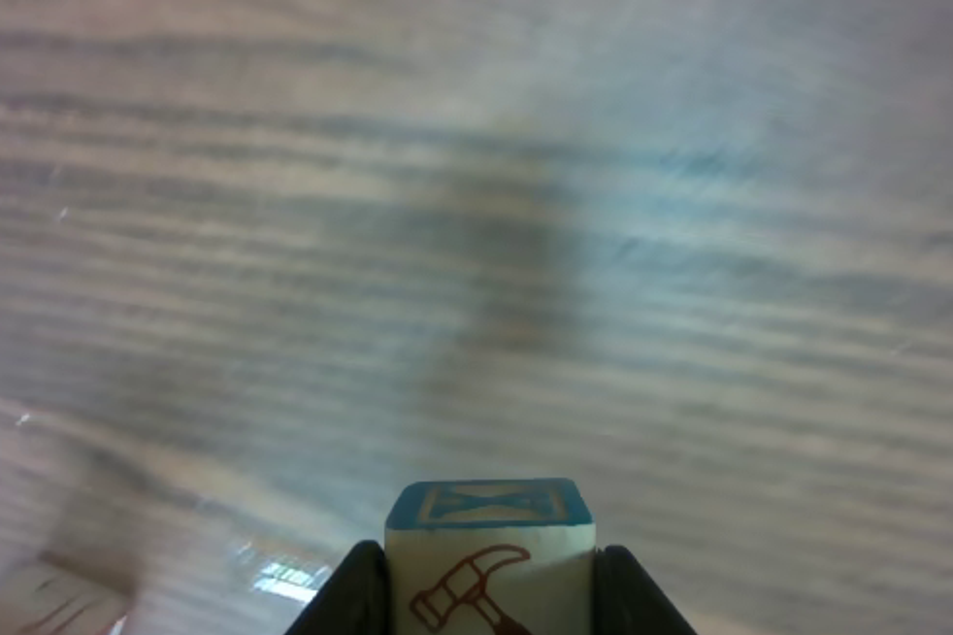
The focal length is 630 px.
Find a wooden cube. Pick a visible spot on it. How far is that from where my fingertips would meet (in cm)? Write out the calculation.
Where the fingertips would meet: pixel (511, 578), depth ~ 9.5 cm
Wooden cube: pixel (490, 540), depth ~ 8.2 cm
Ahead = object depth - fingertip depth = 8.2 - 9.5 = -1.3 cm
Right of the fingertips ~ -0.3 cm
Down from the fingertips ~ -1.0 cm
Straight-line distance = sqrt(ahead**2 + right**2 + down**2) = sqrt((-1.3)**2 + (-0.3)**2 + (-1.0)**2) = 1.7 cm
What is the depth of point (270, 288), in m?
0.168
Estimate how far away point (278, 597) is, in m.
0.181
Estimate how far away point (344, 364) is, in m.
0.171
